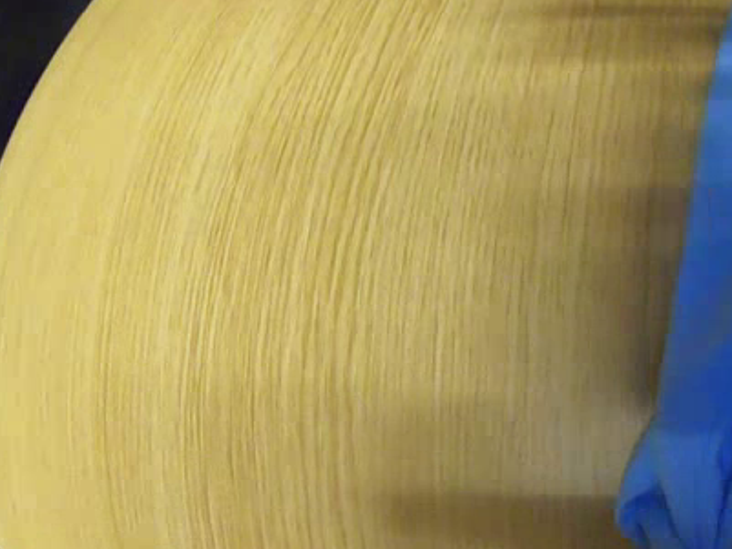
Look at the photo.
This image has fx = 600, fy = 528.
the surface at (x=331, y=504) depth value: 0.163 meters
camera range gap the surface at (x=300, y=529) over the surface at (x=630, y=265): 0.029 meters
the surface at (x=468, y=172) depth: 0.168 meters
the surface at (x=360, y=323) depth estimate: 0.171 meters
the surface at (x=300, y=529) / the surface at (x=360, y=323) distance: 0.073 meters
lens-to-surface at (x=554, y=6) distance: 0.174 meters
